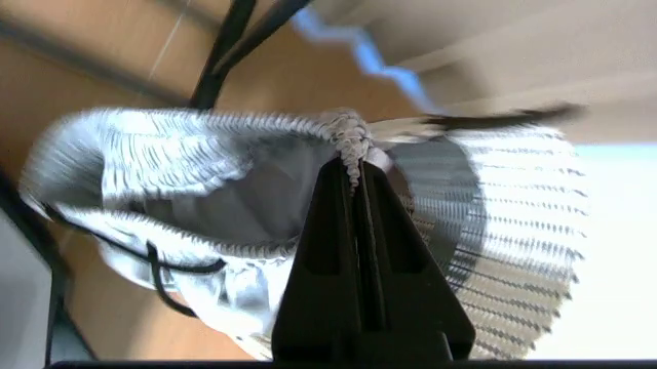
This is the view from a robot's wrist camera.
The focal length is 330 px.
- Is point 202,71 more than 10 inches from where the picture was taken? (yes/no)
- Yes
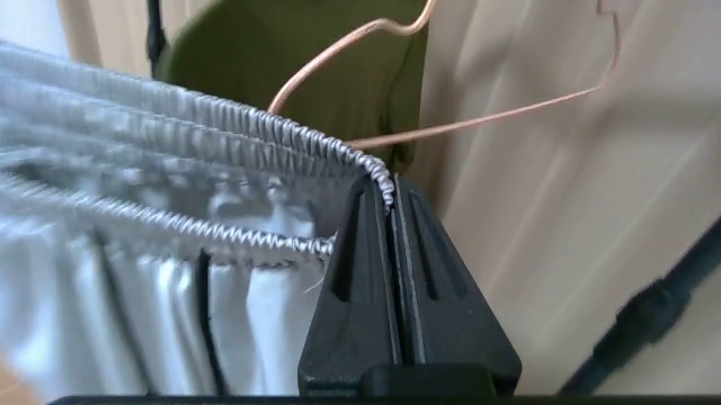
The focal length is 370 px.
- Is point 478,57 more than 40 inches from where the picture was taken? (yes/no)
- No
